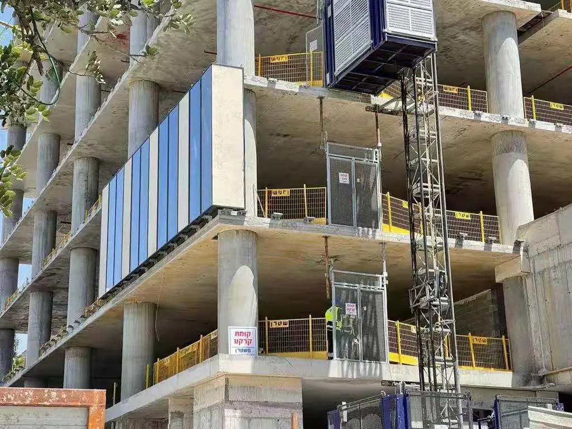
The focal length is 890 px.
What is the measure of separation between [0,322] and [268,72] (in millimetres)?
38573

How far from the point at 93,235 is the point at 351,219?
788 inches

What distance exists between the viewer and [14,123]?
47.8 feet

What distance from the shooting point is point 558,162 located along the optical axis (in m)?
37.8

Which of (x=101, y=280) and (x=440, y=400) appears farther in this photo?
(x=101, y=280)

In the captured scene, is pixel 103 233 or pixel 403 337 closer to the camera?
pixel 403 337

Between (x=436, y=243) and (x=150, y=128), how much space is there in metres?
14.8

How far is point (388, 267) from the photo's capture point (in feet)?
114

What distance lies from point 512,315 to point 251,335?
1060 centimetres

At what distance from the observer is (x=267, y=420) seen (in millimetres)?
28781

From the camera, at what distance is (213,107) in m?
30.5

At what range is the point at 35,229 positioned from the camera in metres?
57.6

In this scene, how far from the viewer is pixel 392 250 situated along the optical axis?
32719 mm

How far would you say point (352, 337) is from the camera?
98.7 ft

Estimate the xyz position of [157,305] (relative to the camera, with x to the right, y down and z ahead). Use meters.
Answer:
(-5.47, 3.88, 37.94)

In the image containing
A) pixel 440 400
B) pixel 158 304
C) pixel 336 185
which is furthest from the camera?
pixel 158 304

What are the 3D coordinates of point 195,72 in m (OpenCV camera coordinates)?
(-3.96, -6.21, 39.19)

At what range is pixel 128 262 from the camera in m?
36.4

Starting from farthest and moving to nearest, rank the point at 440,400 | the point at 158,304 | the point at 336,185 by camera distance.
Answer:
the point at 158,304
the point at 336,185
the point at 440,400

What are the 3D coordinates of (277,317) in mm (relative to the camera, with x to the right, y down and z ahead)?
(-431, 5135, 44531)

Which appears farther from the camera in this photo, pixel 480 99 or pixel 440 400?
pixel 480 99

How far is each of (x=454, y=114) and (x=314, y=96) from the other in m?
5.52

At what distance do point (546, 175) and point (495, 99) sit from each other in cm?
586
